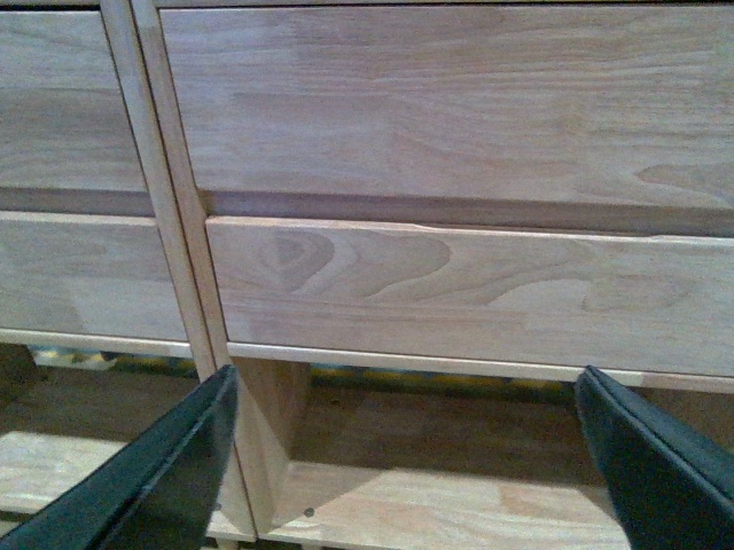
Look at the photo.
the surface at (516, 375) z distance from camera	0.434 m
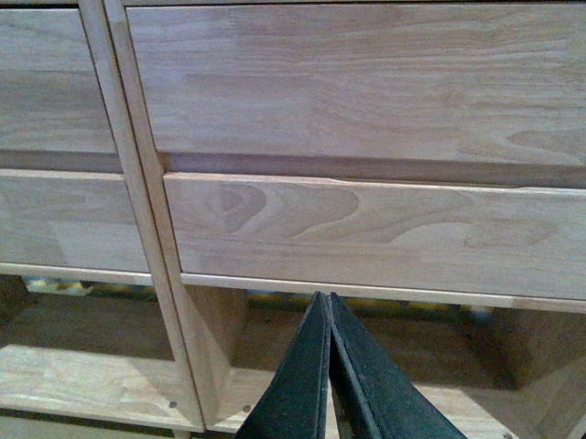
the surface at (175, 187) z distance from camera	0.397 m
